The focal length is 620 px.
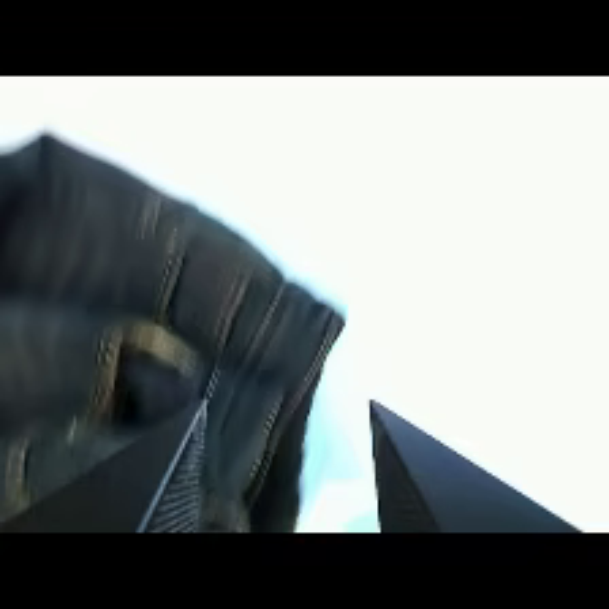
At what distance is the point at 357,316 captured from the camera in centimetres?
37.0

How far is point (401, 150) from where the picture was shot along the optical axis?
35.5 cm

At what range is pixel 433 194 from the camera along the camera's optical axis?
0.35 metres

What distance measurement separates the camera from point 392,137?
1.166 feet

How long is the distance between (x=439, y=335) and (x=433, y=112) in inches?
4.94

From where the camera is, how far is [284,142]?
37.1 centimetres

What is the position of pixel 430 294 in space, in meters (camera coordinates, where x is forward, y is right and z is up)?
(0.358, 0.095, 0.025)

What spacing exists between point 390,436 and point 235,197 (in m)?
0.27

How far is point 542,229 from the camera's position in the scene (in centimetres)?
34.0

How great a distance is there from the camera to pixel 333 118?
0.36m

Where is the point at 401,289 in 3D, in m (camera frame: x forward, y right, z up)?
(0.362, 0.079, 0.028)

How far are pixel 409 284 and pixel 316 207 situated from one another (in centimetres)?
7.1

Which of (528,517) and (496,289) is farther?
(496,289)

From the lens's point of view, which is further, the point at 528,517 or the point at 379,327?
the point at 379,327

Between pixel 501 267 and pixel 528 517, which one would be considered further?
pixel 501 267

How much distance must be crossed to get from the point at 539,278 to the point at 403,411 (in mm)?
106

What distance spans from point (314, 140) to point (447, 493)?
0.964 feet

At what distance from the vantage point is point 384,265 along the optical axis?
36.3 cm

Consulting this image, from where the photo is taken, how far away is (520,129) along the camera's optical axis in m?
0.34

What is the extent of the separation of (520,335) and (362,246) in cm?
10.2

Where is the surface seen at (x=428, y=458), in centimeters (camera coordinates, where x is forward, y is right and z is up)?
(12.6, 3.3, -2.4)
